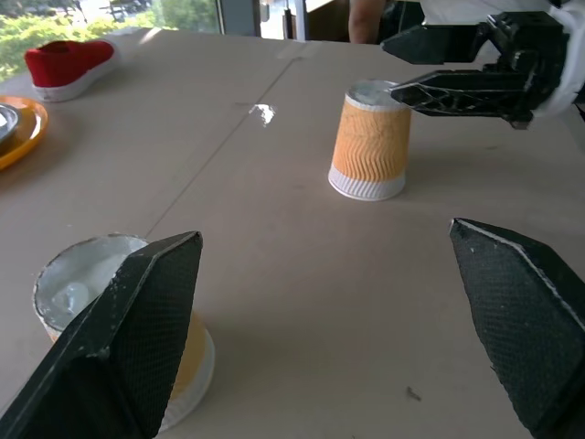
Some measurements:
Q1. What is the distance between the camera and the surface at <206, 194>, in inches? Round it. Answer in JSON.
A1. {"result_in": 13}

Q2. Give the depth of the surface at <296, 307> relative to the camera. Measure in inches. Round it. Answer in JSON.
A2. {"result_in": 9}

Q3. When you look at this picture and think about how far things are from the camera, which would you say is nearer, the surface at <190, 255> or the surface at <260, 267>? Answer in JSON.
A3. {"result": "surface at <190, 255>"}

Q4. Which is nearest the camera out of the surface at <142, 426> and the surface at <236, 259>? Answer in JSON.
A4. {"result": "surface at <142, 426>"}

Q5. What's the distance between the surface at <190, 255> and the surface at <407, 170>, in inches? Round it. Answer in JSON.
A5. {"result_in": 11}

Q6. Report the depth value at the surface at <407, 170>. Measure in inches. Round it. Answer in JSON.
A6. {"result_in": 14}

